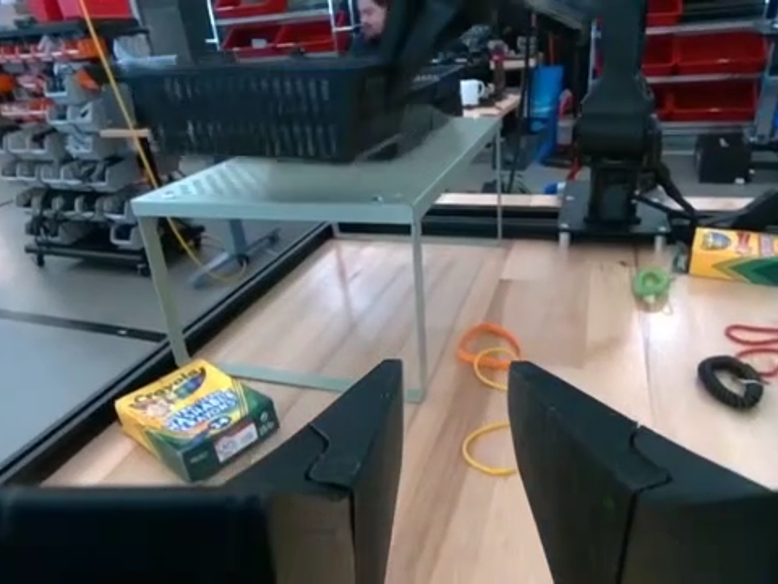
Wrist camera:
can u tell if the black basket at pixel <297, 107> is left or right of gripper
left

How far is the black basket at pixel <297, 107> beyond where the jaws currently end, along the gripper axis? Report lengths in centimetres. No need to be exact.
22 cm

